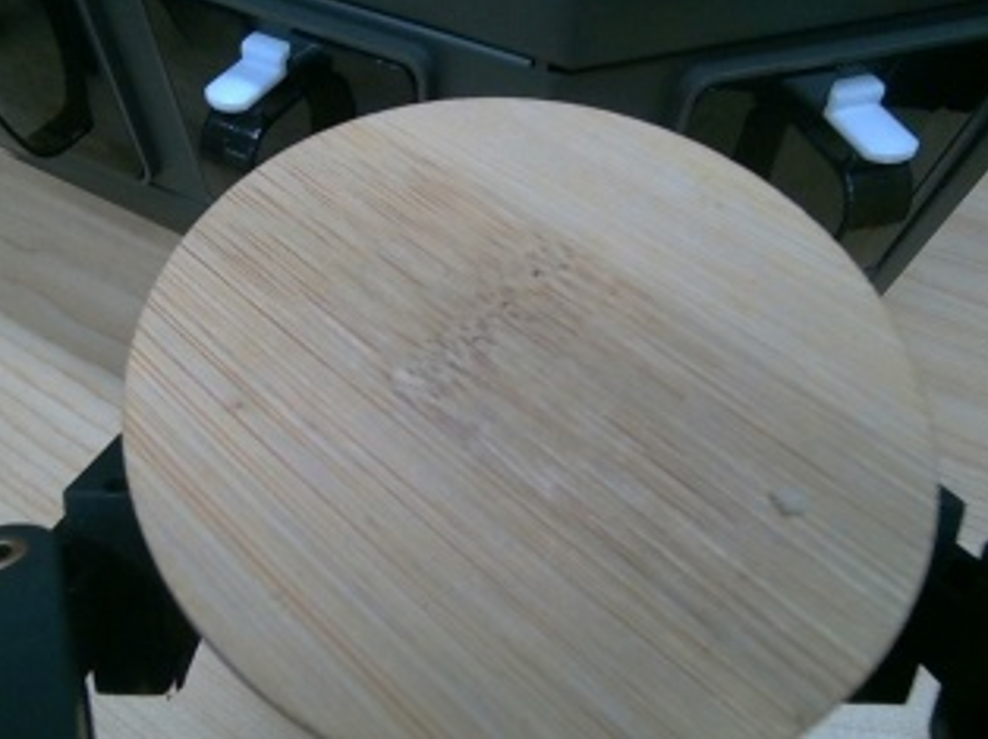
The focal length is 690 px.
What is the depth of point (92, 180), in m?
0.277
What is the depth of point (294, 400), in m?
0.070
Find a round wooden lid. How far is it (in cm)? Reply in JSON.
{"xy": [530, 429], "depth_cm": 6.7}
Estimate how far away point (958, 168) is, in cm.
18.5
